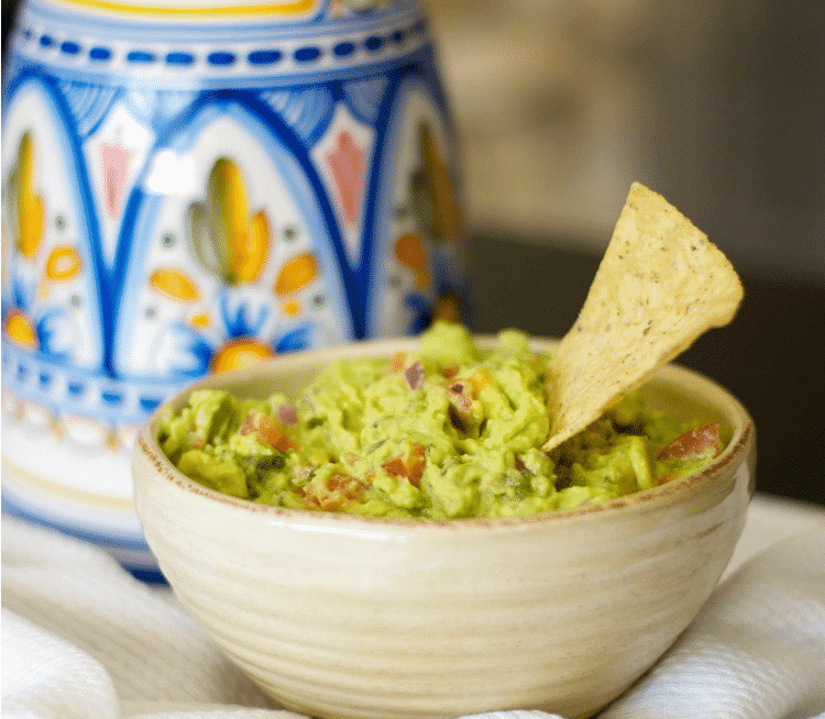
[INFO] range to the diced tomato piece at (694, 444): 40 centimetres.
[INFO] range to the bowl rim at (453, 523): 35 centimetres.
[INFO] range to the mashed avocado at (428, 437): 37 centimetres.
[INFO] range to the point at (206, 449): 40 centimetres.
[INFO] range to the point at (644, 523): 36 centimetres.
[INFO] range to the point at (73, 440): 48 centimetres.
